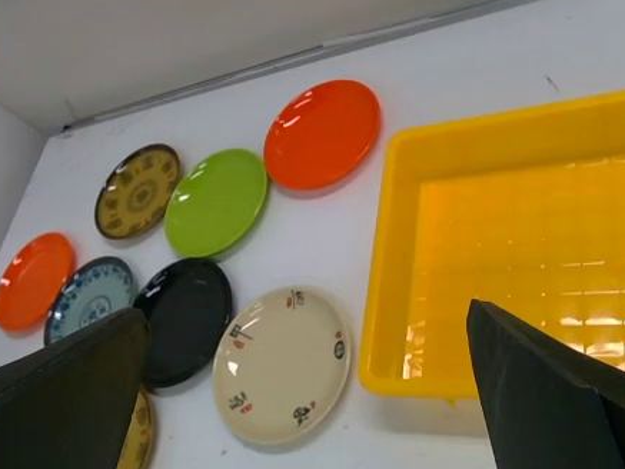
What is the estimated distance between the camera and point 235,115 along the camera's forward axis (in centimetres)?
76.7

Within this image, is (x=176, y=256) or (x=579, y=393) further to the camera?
(x=176, y=256)

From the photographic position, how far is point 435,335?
18.89 inches

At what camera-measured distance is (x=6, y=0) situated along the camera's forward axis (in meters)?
0.774

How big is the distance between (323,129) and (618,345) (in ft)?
1.280

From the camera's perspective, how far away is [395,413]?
1.533ft

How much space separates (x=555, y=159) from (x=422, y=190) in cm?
12.5

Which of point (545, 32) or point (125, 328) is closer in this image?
point (125, 328)

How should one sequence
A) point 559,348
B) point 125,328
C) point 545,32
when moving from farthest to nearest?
1. point 545,32
2. point 125,328
3. point 559,348

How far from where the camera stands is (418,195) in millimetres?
550

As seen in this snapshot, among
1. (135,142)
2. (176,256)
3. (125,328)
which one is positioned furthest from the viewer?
(135,142)

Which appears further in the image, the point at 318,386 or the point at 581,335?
the point at 318,386

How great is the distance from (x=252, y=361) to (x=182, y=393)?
0.293 feet

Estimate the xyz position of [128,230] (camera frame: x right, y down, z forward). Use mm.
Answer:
(-244, -5, 754)

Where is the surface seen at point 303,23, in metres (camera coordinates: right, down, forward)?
(-0.011, -0.271, 0.730)

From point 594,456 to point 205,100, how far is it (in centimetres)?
79.7

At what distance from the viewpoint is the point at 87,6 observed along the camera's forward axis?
2.497 ft

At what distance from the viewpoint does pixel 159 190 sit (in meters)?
0.766

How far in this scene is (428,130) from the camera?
0.513 m

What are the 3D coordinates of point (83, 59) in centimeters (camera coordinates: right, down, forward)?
(-34.3, -26.3, 85.6)

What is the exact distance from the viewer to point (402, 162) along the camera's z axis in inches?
20.79

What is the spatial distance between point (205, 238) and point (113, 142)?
1.058 ft

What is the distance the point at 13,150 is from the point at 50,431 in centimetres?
104.1
